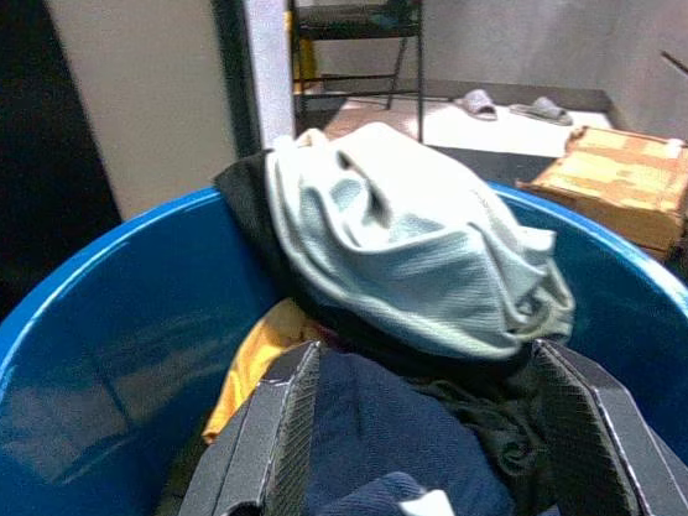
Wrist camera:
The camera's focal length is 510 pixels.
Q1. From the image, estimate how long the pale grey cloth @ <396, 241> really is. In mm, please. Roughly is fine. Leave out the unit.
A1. 197

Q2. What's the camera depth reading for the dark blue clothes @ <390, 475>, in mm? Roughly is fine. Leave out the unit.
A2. 198

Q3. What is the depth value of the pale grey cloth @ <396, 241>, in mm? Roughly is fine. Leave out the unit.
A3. 246

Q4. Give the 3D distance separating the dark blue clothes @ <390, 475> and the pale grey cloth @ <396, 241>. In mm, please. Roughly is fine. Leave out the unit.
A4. 108

